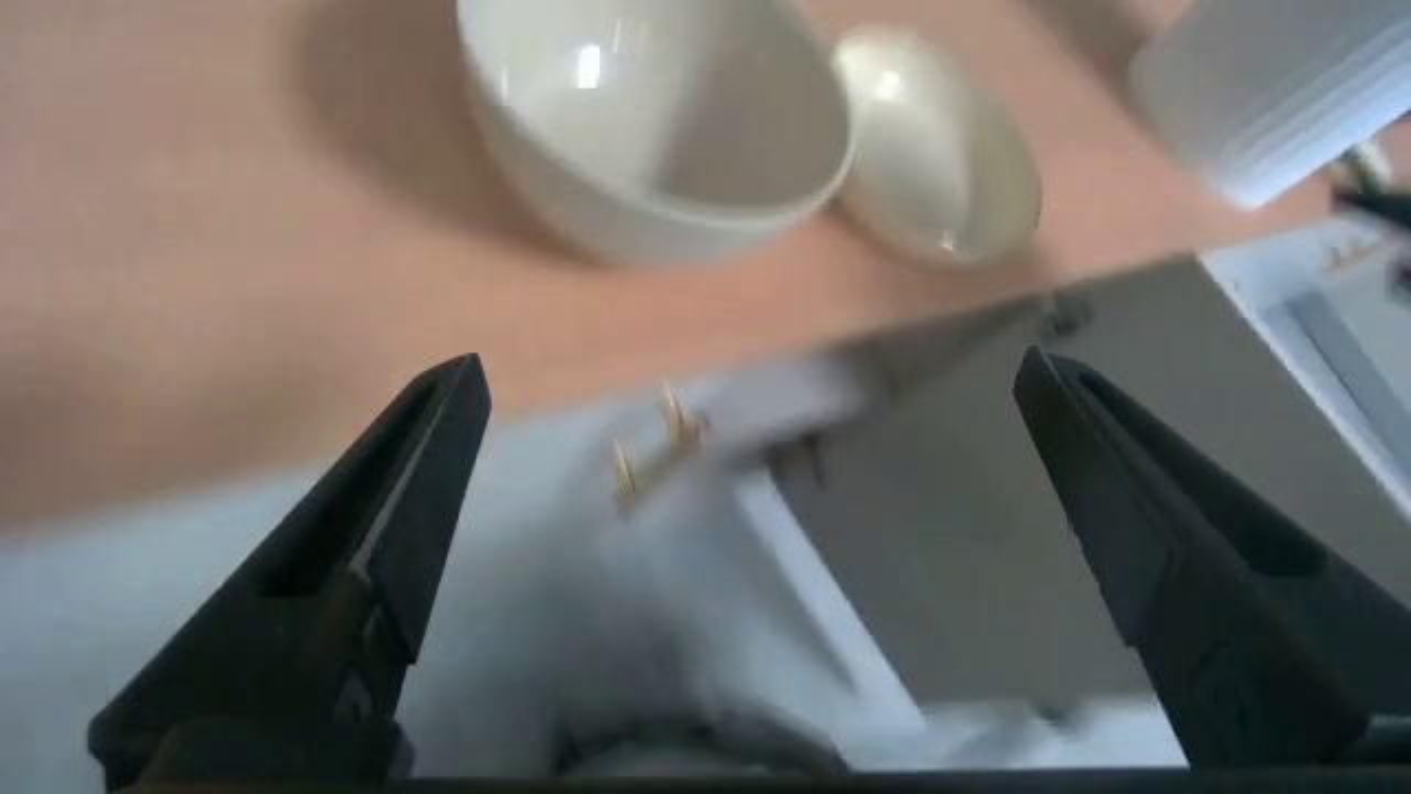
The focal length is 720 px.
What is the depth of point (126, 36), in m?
0.231
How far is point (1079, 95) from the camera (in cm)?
52.9
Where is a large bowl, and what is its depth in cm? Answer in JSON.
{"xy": [664, 102], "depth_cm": 30.8}
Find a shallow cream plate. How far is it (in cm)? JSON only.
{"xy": [942, 190], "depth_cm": 38.8}
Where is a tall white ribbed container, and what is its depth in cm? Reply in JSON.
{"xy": [1271, 80], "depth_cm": 47.2}
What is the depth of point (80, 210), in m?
0.199
